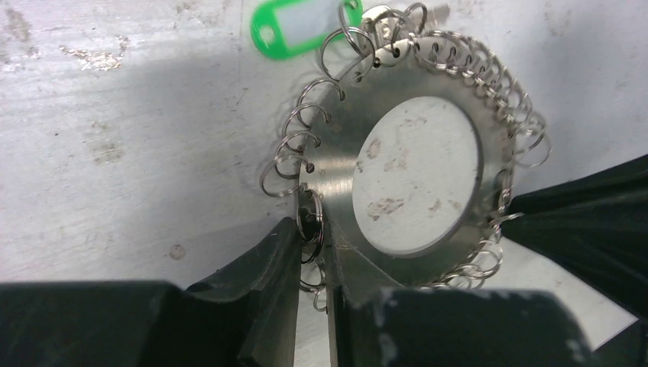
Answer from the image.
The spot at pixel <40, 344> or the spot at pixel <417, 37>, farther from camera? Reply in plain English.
Of the spot at pixel <40, 344> and the spot at pixel <417, 37>, the camera is farther from the spot at pixel <417, 37>.
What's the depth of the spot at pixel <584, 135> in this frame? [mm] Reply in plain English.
The distance between the camera and the spot at pixel <584, 135> comes out to 229 mm.
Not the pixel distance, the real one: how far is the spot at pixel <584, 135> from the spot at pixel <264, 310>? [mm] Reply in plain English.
The segment joining the spot at pixel <584, 135> and the spot at pixel <264, 310> has a length of 261 mm.
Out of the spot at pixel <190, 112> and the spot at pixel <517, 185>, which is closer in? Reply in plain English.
Weighing the spot at pixel <190, 112> against the spot at pixel <517, 185> for camera distance, the nearer is the spot at pixel <190, 112>.
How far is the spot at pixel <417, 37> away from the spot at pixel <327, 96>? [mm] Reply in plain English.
The distance from the spot at pixel <417, 37> to the spot at pixel <327, 96> is 53 mm.
